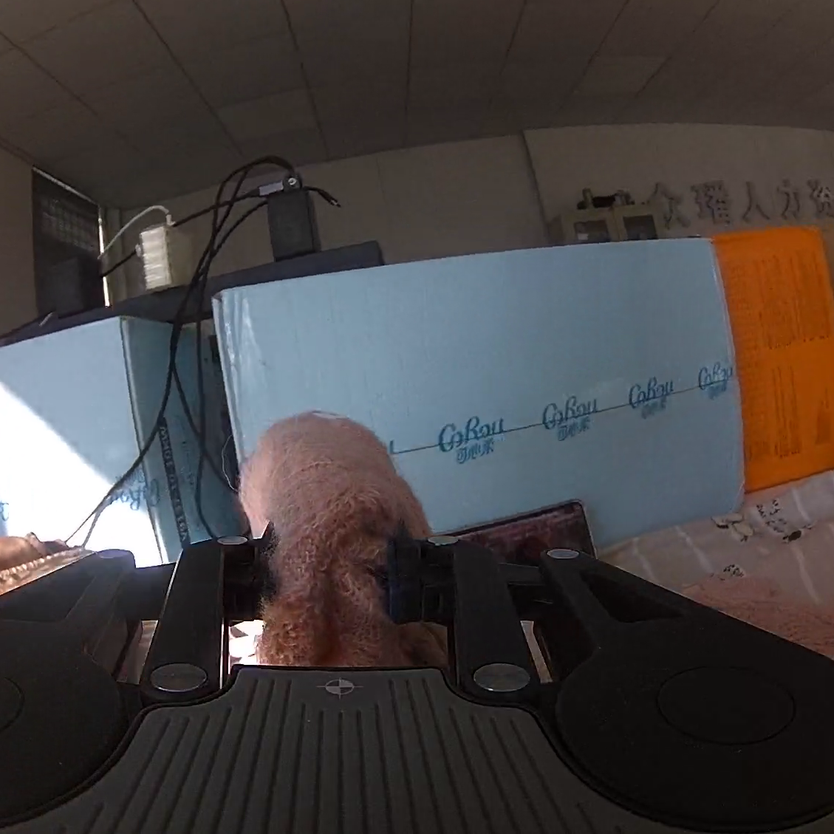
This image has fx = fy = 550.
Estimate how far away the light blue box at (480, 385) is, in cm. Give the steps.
Real size ≈ 20.3 cm
Edge pixels: (466, 256), (495, 518)
Size in pixels = sqrt((495 - 466)^2 + (518 - 256)^2) = 264 px
Depth = focal length * real size / size in pixels = 550 * 20.3 / 264 = 42.3 cm
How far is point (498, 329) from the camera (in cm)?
41.2
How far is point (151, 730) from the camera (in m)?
0.05
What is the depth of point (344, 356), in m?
0.40
